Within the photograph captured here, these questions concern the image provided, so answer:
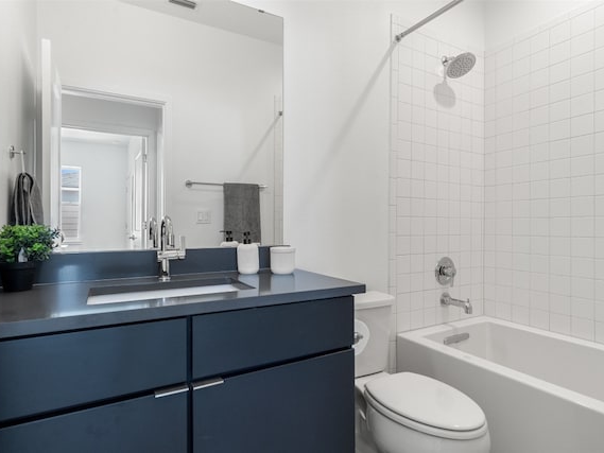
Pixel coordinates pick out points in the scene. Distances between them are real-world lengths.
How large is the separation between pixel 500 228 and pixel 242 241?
170 centimetres

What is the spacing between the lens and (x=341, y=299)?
1.19 meters

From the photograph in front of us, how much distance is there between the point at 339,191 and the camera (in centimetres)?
187

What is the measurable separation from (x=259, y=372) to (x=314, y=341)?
0.20 m

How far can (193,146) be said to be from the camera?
154 cm

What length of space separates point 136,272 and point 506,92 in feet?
7.75

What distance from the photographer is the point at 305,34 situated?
176 centimetres

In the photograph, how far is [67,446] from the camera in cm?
81

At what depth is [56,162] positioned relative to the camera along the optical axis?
130 centimetres

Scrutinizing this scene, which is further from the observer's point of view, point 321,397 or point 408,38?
point 408,38

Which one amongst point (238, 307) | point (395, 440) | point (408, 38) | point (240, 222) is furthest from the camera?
point (408, 38)

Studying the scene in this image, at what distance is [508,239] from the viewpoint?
2246mm

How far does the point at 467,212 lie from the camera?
7.58 feet

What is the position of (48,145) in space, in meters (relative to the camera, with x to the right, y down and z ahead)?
(-0.90, -0.29, 1.29)

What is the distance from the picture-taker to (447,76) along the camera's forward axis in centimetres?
217

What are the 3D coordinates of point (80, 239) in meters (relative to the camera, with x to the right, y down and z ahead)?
(-0.80, 0.05, 1.32)

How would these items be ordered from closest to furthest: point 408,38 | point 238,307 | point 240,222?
point 238,307, point 240,222, point 408,38

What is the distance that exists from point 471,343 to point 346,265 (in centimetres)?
99

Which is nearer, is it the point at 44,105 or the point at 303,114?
the point at 44,105

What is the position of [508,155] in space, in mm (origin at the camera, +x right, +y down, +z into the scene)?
(1311, -450, 2250)

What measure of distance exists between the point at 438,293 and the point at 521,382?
77 centimetres

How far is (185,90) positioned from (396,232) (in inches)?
50.6

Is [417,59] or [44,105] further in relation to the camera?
[417,59]
